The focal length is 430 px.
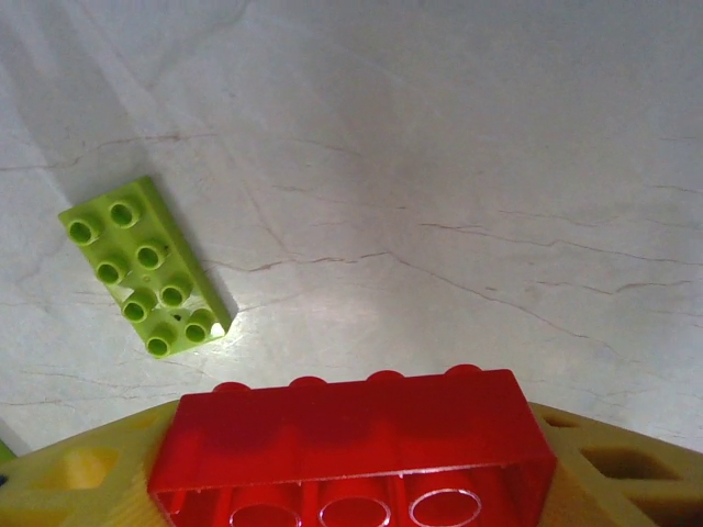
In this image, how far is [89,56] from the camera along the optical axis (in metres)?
0.13

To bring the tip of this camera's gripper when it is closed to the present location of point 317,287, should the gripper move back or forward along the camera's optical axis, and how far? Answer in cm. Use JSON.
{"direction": "forward", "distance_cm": 7.2}

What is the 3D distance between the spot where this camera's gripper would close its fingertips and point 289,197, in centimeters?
8.5

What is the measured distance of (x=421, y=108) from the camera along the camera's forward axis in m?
0.14

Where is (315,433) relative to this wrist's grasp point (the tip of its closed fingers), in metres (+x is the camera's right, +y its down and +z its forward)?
(-0.007, -0.007, -0.022)

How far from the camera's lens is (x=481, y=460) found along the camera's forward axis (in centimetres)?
6.5

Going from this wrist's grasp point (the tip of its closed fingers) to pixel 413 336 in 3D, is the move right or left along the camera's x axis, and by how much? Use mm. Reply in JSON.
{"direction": "right", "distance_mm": 25}

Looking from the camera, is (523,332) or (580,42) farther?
(523,332)

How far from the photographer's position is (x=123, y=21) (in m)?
0.13

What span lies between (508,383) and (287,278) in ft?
0.33

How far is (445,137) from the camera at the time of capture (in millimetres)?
143

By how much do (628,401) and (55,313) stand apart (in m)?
0.24

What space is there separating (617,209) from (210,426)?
0.15 m

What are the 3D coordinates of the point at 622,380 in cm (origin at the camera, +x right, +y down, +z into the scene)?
(11.8, 4.9, 18.3)

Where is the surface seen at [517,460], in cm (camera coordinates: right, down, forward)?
(2.6, 3.0, 6.5)

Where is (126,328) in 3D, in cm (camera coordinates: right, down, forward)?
(-8.8, 2.6, 17.2)

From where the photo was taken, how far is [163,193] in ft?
0.49

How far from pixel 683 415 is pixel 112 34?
26.7 centimetres

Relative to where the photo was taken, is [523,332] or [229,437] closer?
[229,437]

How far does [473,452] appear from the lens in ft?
0.22

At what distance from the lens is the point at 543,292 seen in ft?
0.54

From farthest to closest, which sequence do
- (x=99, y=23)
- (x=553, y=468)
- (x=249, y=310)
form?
(x=249, y=310) > (x=99, y=23) > (x=553, y=468)

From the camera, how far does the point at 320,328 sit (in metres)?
0.17

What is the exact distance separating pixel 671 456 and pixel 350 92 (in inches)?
4.75

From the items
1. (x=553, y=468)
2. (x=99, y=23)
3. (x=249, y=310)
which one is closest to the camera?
(x=553, y=468)

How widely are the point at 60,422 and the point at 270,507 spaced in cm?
16.7
